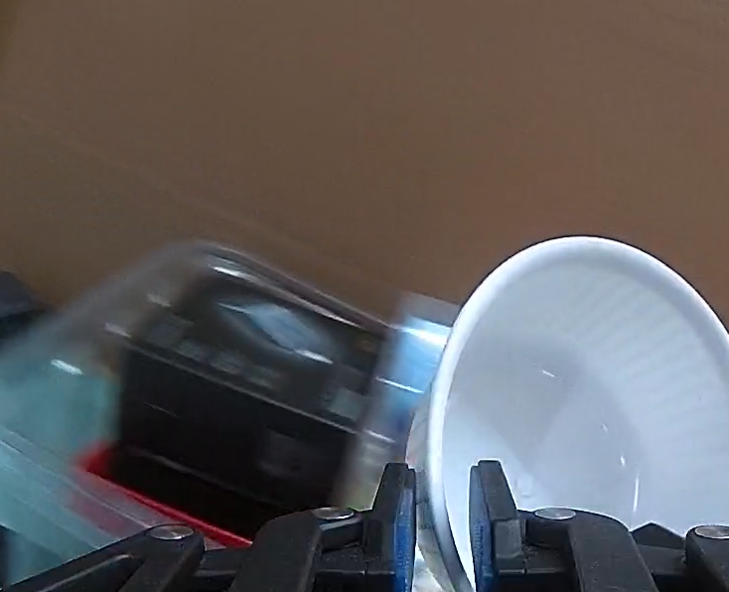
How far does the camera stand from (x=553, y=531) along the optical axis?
0.102m

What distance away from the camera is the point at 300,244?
396 millimetres

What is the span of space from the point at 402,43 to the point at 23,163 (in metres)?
0.241

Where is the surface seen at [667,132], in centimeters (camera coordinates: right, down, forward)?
(14.7, -8.1, 33.8)

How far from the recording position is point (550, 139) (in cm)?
35.2

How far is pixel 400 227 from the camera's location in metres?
0.382

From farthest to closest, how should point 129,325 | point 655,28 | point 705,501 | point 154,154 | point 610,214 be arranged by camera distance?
point 154,154 → point 610,214 → point 655,28 → point 129,325 → point 705,501

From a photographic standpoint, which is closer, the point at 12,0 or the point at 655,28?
the point at 655,28

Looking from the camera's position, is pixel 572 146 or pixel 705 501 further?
pixel 572 146

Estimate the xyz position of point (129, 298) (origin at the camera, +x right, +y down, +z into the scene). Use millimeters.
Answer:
(-101, 1, 309)

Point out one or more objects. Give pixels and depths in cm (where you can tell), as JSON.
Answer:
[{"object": "cardboard wall", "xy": [510, 28], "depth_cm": 33.9}, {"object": "white bowl", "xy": [595, 395], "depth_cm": 18.6}, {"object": "clear plastic bin", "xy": [173, 385]}]

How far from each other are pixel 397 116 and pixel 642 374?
0.218m

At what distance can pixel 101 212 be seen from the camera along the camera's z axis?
41.6cm

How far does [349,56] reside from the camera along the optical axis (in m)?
0.359

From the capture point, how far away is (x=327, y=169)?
0.380m

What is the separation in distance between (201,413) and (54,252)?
0.679 feet

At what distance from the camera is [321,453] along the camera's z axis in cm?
28.2

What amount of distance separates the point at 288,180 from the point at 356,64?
2.77 inches
